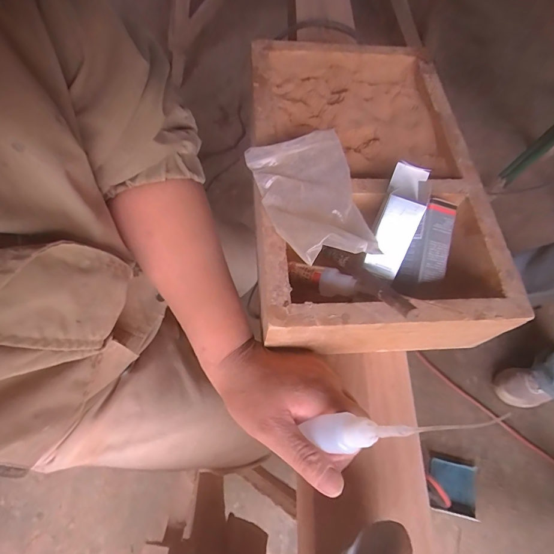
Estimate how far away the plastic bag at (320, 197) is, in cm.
26.3
